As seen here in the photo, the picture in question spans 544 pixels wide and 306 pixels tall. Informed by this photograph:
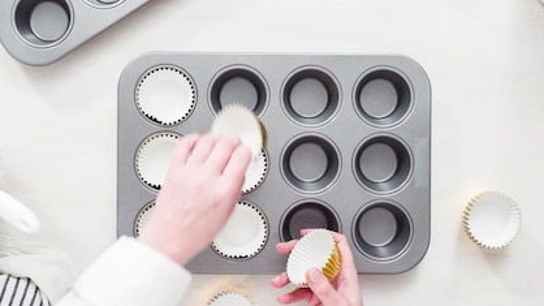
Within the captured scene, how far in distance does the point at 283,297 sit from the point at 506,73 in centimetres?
43

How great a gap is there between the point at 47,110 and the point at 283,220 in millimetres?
351

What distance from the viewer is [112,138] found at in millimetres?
821

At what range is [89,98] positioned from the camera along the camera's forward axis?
2.69 ft

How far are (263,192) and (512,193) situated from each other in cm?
35

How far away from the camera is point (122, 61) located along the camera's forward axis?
816 millimetres

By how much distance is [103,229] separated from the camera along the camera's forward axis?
823 mm

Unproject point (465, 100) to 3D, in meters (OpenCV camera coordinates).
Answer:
(0.27, -0.07, 0.85)

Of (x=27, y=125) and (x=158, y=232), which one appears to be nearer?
(x=158, y=232)

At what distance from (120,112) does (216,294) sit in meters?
0.27

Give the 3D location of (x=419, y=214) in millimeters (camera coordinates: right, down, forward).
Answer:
(192, 79, 804)

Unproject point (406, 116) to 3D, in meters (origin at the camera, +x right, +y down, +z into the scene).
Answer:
(0.17, -0.05, 0.79)

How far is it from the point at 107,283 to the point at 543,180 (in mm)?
609

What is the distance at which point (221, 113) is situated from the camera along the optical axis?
758 millimetres

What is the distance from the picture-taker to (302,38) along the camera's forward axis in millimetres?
833

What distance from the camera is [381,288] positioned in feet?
2.78

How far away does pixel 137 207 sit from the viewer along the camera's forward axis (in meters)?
0.78

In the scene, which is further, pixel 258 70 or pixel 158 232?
pixel 258 70

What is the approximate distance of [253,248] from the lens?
0.80 meters

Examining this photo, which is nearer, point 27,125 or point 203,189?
point 203,189

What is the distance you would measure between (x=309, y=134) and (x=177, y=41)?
0.72 feet
